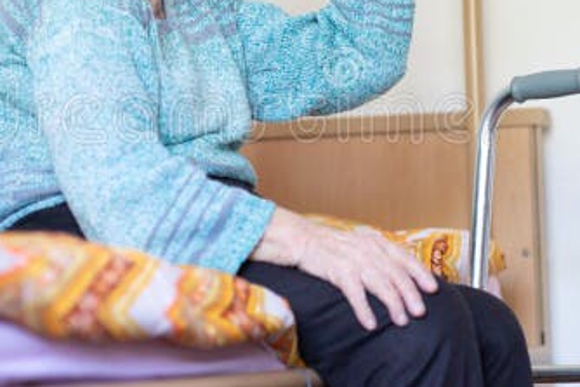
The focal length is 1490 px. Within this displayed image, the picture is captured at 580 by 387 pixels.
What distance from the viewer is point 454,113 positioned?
2398 mm

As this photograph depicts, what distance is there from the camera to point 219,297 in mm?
1229

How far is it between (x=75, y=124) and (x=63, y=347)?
273 millimetres

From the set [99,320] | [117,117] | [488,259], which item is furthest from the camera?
[488,259]

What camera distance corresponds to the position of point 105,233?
4.32 ft

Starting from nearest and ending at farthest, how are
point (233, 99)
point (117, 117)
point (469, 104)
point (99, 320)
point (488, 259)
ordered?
point (99, 320), point (117, 117), point (233, 99), point (488, 259), point (469, 104)

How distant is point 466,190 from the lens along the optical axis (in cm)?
238

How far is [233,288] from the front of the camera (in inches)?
49.6

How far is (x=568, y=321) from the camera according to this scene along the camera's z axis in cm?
241

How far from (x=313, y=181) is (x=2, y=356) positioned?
1431mm

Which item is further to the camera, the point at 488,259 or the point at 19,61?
the point at 488,259

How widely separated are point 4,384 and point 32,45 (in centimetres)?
48

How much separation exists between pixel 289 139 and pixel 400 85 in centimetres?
20

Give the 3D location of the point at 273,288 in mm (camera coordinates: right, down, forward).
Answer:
(-15, 88, 1379)

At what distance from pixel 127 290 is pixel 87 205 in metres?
0.21

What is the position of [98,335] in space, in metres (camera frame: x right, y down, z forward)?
(-0.14, 0.11, 1.13)

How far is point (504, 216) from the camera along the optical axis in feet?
7.79

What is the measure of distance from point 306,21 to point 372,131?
0.61 metres

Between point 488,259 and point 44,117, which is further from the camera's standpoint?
point 488,259

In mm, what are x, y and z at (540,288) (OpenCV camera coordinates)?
(392, 148, 2361)

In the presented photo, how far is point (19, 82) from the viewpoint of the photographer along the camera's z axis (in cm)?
151

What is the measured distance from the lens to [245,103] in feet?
5.46
